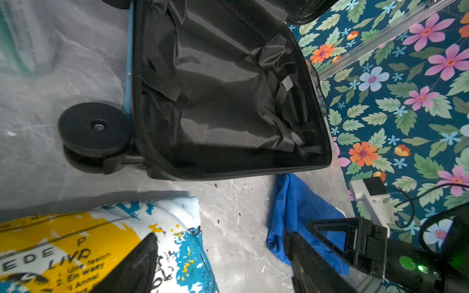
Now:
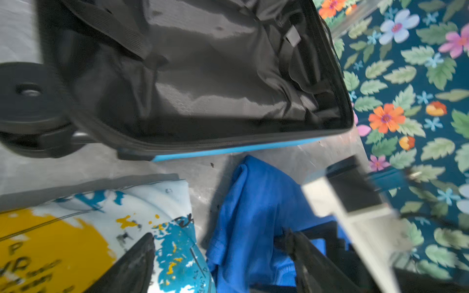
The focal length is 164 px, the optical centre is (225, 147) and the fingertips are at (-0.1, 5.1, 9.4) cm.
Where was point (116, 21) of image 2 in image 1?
[163, 80]
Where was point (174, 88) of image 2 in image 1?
[193, 123]
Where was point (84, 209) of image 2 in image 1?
[125, 216]
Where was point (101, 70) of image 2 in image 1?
[151, 112]
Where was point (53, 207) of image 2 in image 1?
[104, 213]
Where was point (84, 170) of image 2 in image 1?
[120, 184]
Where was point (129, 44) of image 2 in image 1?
[168, 93]
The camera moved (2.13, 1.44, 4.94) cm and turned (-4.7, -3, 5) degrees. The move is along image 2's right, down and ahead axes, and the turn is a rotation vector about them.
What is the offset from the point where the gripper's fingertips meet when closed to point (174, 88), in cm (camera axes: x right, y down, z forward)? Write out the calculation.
Same point in image 1: (193, 123)
Lens distortion: small
Without the rotation = (193, 123) rotated by (4.7, 3, -5) degrees = (199, 112)
Shift in x = 199 − 174 = 25 px
Pixels from centre = 199 − 225 = -26 px
Depth = (focal length × move right − pixels from centre × move ahead) / shift = (164 × 2.13 − (-26) × 4.94) / 25 = (349.32 − (-128.44)) / 25 = 477.76 / 25 = 19.1 cm
Right of the camera ≈ -6.0 cm
Down from the camera ≈ -6.4 cm
From the fingertips = (right, down, depth) − fingertips = (-6.0, -6.4, 19.1) − (-0.1, 5.1, 9.4) = (-5.9, -11.5, 9.7) cm
If I closed now, would that point be between the fingertips? no
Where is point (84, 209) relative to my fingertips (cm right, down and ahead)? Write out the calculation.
Same point in image 1: (125, 216)
Lens distortion: small
Without the rotation = (125, 216) rotated by (4.7, 3, -5) degrees = (145, 206)
Shift in x = 145 − 84 = 61 px
Pixels from centre = 145 − 225 = -80 px
Depth = (focal length × move right − pixels from centre × move ahead) / shift = (164 × 2.13 − (-80) × 4.94) / 61 = (349.32 − (-395.2)) / 61 = 744.52 / 61 = 12.2 cm
Right of the camera ≈ -10.6 cm
Down from the camera ≈ 4.3 cm
From the fingertips = (right, down, depth) − fingertips = (-10.6, 4.3, 12.2) − (-0.1, 5.1, 9.4) = (-10.5, -0.8, 2.8) cm
If I closed now, would that point be between the fingertips? no
